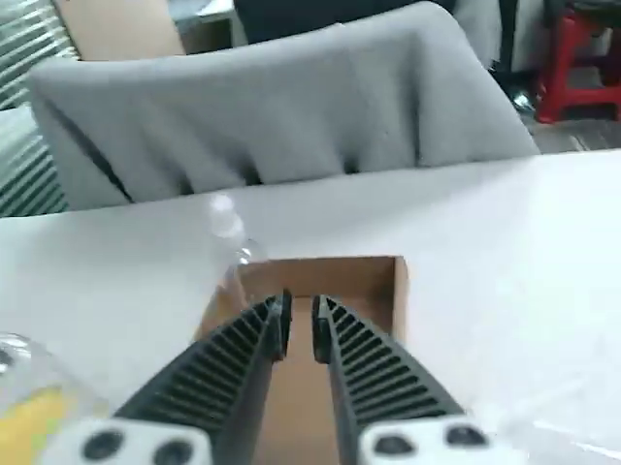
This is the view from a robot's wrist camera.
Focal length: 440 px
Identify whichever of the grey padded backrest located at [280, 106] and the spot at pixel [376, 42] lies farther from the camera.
Looks like the grey padded backrest located at [280, 106].
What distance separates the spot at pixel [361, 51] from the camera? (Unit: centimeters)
Approximately 41 cm.
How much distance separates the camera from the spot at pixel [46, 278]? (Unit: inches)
It's 20 in away.
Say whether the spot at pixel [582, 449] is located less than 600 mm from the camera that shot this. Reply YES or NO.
YES
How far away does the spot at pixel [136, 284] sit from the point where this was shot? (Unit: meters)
The spot at pixel [136, 284] sits about 0.47 m away.
